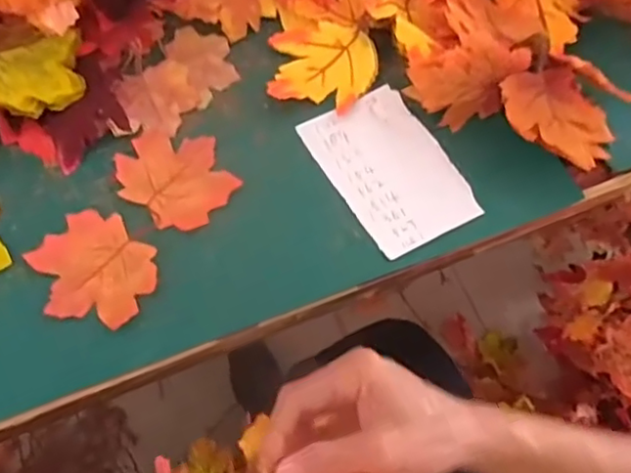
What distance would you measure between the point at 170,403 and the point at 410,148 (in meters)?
0.716

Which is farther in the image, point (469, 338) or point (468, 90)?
point (469, 338)

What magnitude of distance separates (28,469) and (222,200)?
77.4 cm

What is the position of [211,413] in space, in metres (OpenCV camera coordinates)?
(-0.177, 0.303, 1.020)

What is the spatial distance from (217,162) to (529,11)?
29.1cm

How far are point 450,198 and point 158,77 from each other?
261mm

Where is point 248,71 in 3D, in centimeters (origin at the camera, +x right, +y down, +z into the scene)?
(-5.7, -14.2, 51.6)

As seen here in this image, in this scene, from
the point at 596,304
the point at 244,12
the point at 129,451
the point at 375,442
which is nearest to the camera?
the point at 375,442

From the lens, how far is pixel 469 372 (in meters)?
1.094

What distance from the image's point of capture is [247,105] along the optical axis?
49.8 centimetres

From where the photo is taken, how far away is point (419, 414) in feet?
1.149

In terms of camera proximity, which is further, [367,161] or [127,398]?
[127,398]

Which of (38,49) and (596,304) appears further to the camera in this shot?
(596,304)

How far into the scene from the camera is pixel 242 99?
19.75 inches

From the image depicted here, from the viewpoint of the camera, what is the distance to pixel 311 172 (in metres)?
0.480

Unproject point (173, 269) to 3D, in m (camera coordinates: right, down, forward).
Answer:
(-0.104, 0.024, 0.435)

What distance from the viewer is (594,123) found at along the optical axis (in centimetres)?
49.7

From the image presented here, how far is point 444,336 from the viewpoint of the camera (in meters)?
1.136

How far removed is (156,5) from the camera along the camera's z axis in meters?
0.524

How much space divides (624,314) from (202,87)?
68.5cm

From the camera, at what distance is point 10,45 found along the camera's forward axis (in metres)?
0.458

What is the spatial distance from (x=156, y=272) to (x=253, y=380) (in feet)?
2.173

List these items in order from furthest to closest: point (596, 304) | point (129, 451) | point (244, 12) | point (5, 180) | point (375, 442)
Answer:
point (129, 451)
point (596, 304)
point (244, 12)
point (5, 180)
point (375, 442)
